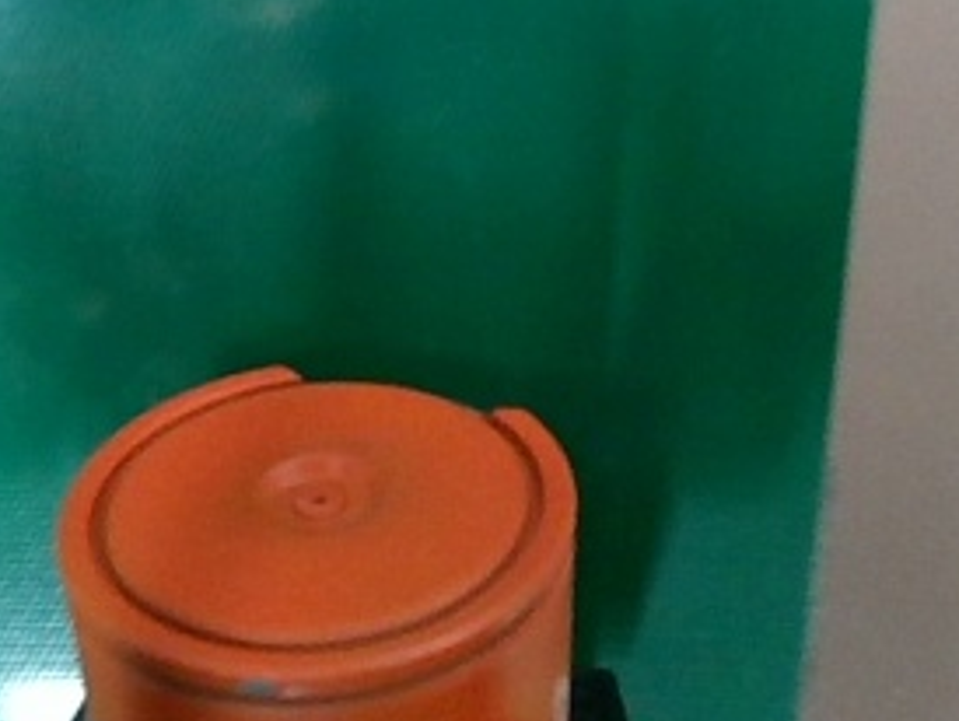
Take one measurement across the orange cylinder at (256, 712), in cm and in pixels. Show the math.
Physical size ≈ 4.0 cm
Endpoints: (89, 712), (565, 712)
Size in the image = 565 - 89 = 476 px
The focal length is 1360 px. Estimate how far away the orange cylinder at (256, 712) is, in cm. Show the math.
Depth = focal length × physical size / size in the image = 1360 × 4.0 / 476 = 11.4 cm
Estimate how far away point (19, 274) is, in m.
0.151
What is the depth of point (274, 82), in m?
0.147
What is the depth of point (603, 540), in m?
0.161
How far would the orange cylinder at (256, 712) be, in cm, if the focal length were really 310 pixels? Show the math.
Depth = focal length × physical size / size in the image = 310 × 4.0 / 476 = 2.6 cm
